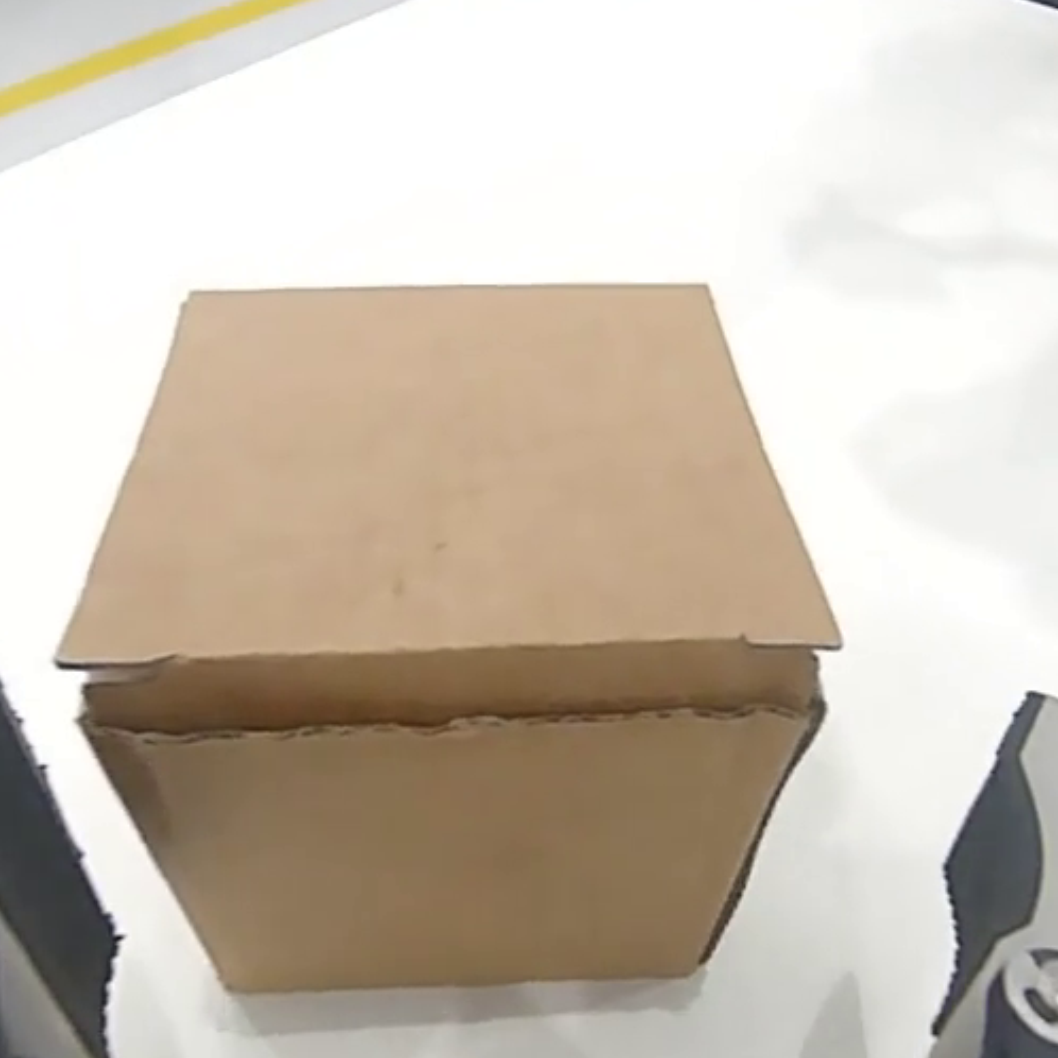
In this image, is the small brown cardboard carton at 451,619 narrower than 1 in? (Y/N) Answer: N.
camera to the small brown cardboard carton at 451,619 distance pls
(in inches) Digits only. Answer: 4.3
